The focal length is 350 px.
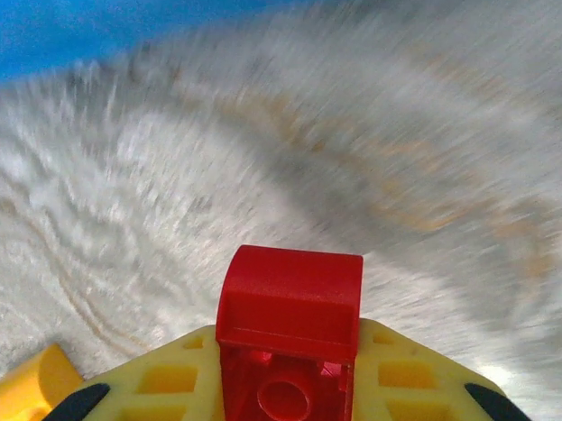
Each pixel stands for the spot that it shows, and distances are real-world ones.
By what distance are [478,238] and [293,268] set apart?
0.08 metres

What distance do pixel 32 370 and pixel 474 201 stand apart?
18.6cm

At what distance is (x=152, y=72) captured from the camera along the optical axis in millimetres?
129

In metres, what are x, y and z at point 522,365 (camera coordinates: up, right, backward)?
(-0.059, 0.092, -0.132)

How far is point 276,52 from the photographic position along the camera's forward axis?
122 millimetres

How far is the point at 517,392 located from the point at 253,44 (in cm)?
16.3

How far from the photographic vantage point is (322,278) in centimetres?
8.1

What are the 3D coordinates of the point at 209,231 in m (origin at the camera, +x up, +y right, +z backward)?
(-0.008, -0.028, -0.137)

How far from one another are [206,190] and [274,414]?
81 mm

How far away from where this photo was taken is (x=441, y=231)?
127mm

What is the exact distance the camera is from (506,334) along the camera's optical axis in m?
0.13

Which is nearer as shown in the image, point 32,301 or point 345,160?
point 345,160

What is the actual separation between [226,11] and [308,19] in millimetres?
29

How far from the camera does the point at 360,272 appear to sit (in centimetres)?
8.1

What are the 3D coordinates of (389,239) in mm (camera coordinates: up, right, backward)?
(-11, 40, -129)

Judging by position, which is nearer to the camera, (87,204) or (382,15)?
(382,15)

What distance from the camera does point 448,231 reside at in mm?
126

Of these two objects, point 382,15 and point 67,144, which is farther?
point 67,144

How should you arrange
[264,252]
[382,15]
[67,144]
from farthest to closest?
[67,144]
[382,15]
[264,252]

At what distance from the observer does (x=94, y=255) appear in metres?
0.14

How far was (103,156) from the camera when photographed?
0.449 feet

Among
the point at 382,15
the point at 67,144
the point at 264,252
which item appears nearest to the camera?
the point at 264,252

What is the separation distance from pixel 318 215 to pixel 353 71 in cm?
5.2
